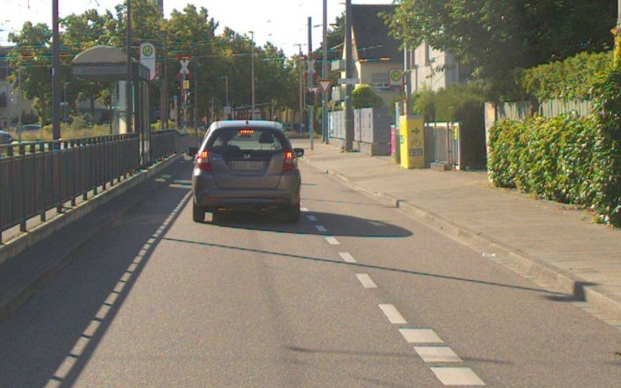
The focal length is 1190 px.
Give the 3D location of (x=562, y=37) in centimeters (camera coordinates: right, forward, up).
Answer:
(486, 2307, 289)

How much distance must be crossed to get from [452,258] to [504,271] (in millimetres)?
1159

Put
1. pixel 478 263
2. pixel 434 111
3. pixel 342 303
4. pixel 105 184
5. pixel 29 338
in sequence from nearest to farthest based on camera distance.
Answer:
pixel 29 338, pixel 342 303, pixel 478 263, pixel 105 184, pixel 434 111

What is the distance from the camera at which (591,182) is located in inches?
718

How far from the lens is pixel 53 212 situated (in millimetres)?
16396

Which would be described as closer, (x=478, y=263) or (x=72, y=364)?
(x=72, y=364)

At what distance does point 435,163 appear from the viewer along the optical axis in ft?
112

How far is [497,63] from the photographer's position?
25.6 meters

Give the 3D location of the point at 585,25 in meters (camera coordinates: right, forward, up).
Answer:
(5.52, 24.01, 3.23)

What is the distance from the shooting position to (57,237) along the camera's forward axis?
46.7 feet

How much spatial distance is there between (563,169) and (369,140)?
3059cm

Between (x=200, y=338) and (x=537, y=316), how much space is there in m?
2.84

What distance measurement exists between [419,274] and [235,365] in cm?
494

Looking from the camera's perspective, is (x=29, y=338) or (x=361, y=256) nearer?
(x=29, y=338)

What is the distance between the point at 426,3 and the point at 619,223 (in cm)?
1267

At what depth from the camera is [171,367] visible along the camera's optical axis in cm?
752

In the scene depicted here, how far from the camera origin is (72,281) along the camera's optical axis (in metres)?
11.3

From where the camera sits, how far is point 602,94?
15.9 m

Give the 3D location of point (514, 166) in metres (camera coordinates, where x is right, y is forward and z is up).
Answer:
(3.92, 23.12, 0.51)

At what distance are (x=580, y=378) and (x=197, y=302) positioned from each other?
3.79 metres

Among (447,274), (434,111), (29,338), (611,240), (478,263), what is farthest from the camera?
(434,111)

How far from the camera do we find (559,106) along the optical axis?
2103 centimetres
